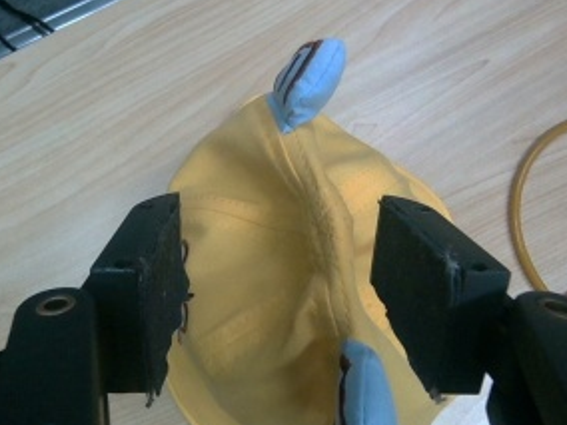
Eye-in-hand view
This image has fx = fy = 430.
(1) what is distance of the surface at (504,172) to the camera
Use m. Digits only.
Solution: 0.29
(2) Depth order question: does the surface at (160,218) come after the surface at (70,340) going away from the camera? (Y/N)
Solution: Y.
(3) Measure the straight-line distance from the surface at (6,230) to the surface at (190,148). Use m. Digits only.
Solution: 0.14
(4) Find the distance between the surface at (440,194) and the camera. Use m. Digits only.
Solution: 0.29
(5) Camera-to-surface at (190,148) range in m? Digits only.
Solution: 0.29
